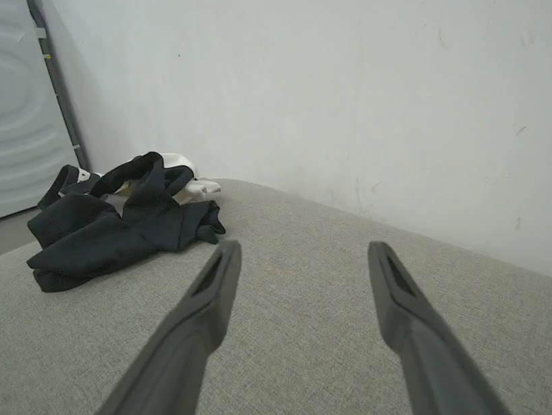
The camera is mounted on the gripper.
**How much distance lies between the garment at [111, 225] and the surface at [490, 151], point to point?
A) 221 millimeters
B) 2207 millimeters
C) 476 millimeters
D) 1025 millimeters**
C)

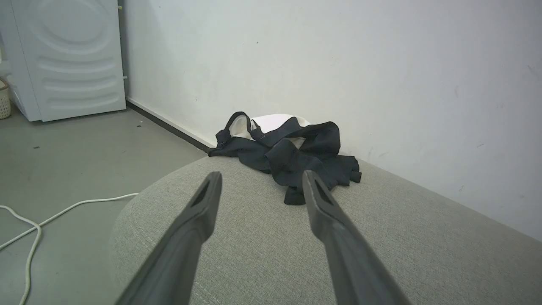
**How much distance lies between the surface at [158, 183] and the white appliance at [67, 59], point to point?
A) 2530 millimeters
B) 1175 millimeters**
B)

